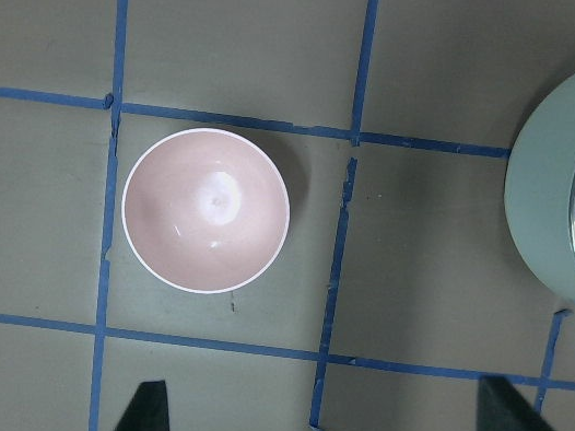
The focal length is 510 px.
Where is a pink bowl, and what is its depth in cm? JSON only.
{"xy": [204, 202], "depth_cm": 50.4}
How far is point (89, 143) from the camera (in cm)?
50.4
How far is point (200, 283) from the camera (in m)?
0.46
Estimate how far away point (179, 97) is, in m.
0.50
